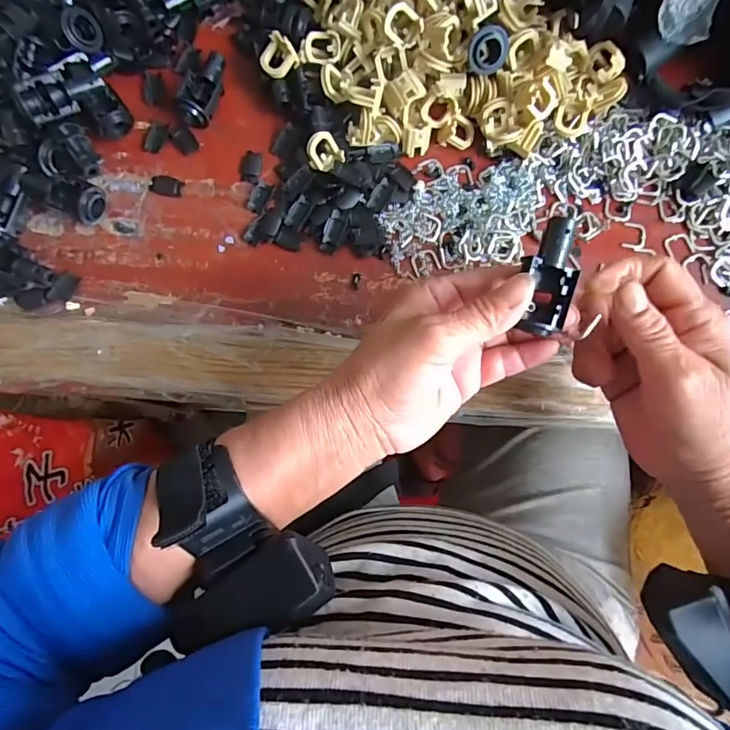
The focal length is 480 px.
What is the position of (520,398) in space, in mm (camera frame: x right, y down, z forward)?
(102, 22, 312)

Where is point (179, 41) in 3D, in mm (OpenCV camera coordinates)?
(-141, -246, 363)

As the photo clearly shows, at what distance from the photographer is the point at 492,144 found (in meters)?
0.342

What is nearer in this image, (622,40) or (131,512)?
(131,512)

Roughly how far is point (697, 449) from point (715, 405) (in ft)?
0.073

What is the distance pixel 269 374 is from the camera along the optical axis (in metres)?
0.310

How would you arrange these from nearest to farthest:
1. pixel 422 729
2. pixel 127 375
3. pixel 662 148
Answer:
pixel 422 729, pixel 127 375, pixel 662 148

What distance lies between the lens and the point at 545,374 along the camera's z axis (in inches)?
12.28

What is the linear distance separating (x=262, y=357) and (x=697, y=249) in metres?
0.317

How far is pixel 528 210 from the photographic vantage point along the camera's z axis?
0.340 metres

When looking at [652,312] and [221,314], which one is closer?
[652,312]

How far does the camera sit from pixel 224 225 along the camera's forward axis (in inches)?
13.49

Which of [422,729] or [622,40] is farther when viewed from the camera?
[622,40]

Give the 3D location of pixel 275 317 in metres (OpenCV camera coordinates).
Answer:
(-0.062, -0.033, 0.333)

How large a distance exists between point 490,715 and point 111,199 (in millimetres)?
379

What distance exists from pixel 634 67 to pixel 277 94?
254 mm

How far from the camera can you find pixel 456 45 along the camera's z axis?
32.8cm

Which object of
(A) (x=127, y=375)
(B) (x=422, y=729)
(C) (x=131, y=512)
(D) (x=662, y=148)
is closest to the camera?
(B) (x=422, y=729)

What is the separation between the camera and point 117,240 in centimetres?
34.1

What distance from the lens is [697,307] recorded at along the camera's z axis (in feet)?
0.719

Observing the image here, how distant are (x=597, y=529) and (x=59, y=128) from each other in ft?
1.663

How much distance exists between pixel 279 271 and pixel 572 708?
0.935ft

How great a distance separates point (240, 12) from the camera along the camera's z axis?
0.365m
